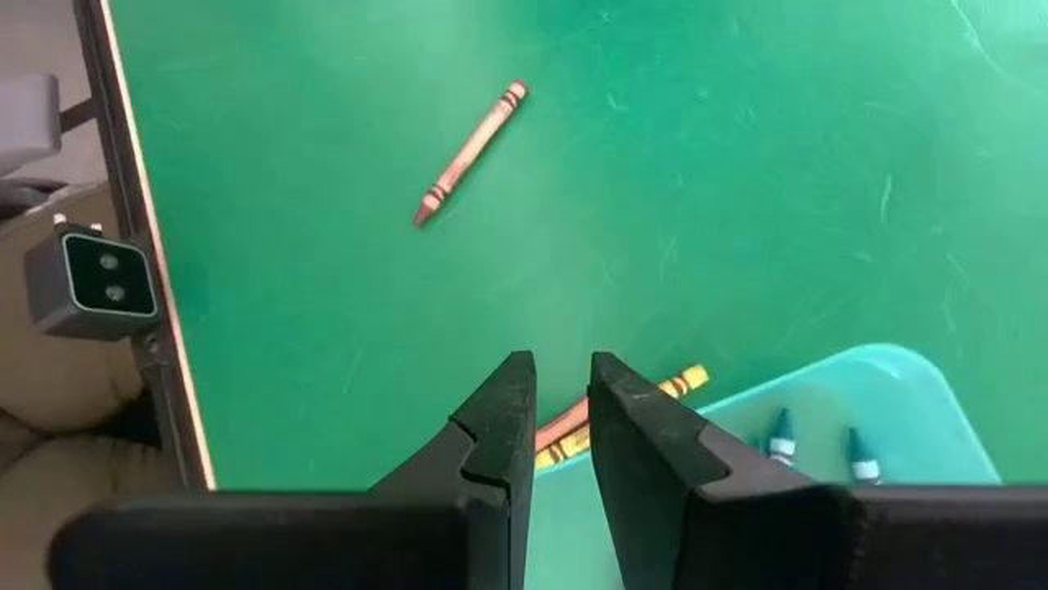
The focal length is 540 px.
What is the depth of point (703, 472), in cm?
6.2
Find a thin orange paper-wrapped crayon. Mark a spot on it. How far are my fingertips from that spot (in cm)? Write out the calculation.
Where the fingertips would meet: pixel (572, 382), depth ≈ 10.9 cm
Thin orange paper-wrapped crayon: pixel (514, 92), depth ≈ 27.2 cm
Forward = object depth - fingertip depth = 27.2 - 10.9 = 16.3 cm
Right of the fingertips ≈ -1.3 cm
Down from the fingertips ≈ -12.0 cm
Total distance = sqrt(forward^2 + right^2 + down^2) = sqrt(16.3^2 + (-1.3)^2 + (-12.0)^2) = 20.3 cm
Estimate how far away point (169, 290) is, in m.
0.297
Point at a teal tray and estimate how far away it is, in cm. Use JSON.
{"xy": [875, 390], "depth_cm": 21.4}
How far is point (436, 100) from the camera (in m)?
0.285
